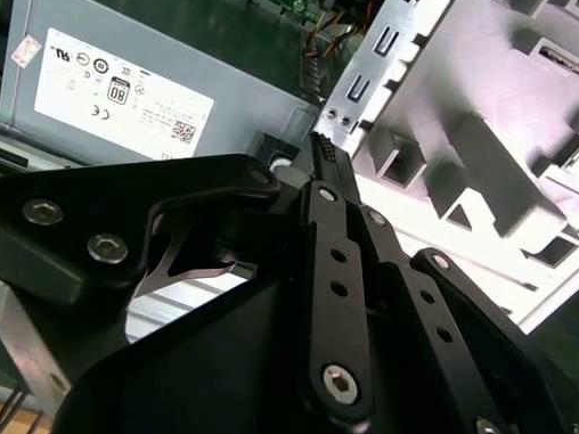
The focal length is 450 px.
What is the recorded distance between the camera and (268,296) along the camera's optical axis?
0.089m

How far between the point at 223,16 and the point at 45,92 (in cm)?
10.8

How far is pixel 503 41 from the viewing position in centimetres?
33.1

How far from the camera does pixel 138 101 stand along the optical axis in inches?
8.20

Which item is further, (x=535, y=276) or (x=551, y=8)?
(x=535, y=276)

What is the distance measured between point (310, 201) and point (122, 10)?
0.447 feet

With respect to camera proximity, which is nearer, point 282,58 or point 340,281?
point 340,281

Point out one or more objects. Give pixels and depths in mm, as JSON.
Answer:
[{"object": "grey tray", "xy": [519, 72], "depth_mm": 344}]

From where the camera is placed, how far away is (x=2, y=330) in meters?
0.081

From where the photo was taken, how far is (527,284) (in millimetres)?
480

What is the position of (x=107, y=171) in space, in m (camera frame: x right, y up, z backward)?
(-0.038, 0.010, -0.094)

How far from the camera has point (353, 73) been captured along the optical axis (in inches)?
7.28

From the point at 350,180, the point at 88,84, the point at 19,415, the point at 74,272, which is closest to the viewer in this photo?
the point at 74,272

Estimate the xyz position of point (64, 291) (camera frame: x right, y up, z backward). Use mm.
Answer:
(-36, -12, -72)

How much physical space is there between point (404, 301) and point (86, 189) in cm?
6.8

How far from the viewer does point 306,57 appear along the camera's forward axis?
0.259 meters

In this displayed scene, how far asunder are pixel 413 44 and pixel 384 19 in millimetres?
189

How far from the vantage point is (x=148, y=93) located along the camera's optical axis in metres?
0.206
